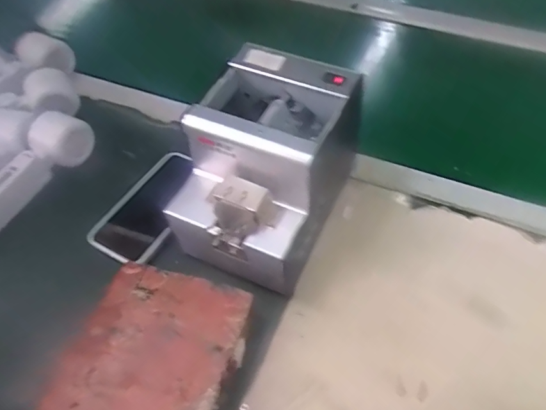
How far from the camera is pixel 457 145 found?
53.2cm

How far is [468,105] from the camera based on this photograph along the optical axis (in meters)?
0.520

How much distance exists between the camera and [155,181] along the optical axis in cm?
54.6

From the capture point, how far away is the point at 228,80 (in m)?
0.430

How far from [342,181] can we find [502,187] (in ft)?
0.686

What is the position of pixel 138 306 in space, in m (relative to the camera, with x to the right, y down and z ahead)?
(-0.119, 0.090, 0.414)

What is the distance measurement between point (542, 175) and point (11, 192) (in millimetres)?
613

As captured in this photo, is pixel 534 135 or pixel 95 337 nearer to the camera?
pixel 95 337

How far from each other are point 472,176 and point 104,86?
50.0 cm

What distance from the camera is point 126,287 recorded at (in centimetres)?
42.3

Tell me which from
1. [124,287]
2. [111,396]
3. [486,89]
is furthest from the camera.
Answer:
[486,89]

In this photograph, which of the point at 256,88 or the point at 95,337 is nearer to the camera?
the point at 95,337

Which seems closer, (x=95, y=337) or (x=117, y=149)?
(x=95, y=337)

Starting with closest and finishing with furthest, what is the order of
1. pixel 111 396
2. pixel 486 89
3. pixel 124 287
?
pixel 111 396, pixel 124 287, pixel 486 89

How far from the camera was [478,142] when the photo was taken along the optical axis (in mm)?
531

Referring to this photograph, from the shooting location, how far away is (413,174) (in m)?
0.517

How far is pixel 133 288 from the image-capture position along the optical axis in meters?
0.423

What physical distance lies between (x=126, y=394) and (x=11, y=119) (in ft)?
1.130

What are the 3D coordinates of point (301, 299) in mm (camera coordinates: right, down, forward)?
(29, 93, 450)

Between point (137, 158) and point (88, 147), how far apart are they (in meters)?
0.057

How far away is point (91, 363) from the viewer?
0.384m

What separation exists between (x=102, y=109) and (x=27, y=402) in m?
0.341

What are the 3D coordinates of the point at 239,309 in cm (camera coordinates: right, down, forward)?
(-3.0, 9.2, 40.5)
